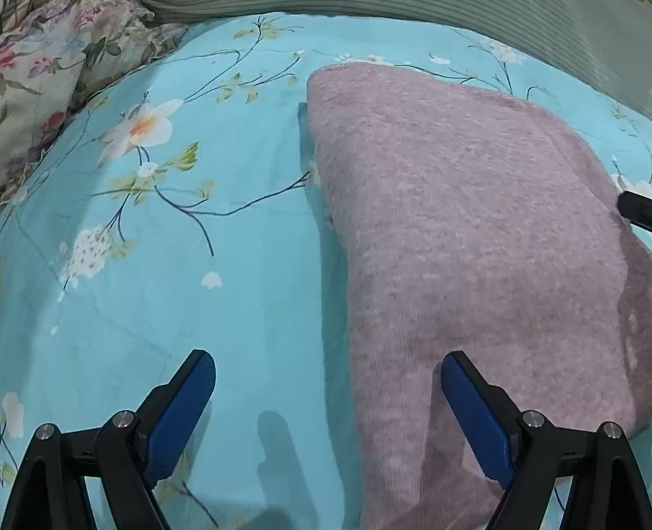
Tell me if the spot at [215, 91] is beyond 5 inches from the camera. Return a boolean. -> True
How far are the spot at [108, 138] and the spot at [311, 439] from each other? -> 13 inches
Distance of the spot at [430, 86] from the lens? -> 9 inches
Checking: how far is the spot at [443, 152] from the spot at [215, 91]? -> 9 inches
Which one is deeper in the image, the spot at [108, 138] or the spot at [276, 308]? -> The spot at [108, 138]
